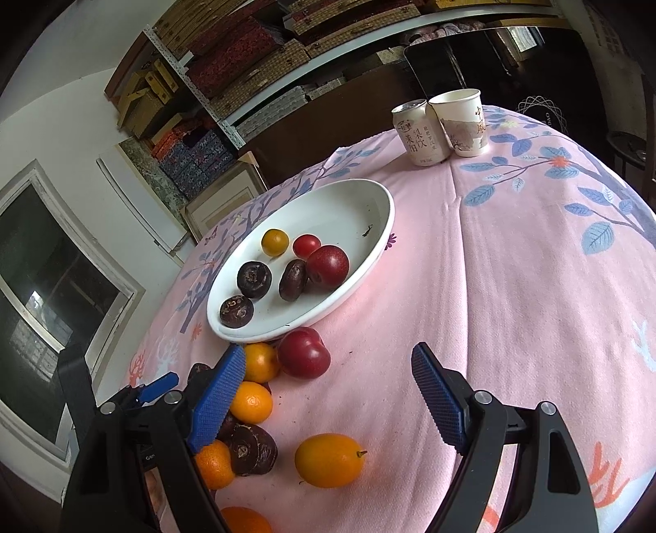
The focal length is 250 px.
(1) Is the point at [251, 295] farther from the camera than the point at [157, 133]?
[1] No
[2] Yes
Solution: 1
(2) Estimate the distance from the camera to the point at [283, 282].
[1] 9.1 inches
[2] 39.1 inches
[3] 4.4 inches
[4] 18.9 inches
Solution: 1
(3) What's the z-distance of the point at [532, 377] from the camera?
[1] 7.8 inches
[2] 3.9 inches
Solution: 2
(4) What's the camera's distance to the point at [323, 76]?
[1] 9.1 inches
[2] 18.2 inches
[3] 72.2 inches
[4] 36.3 inches
Solution: 4
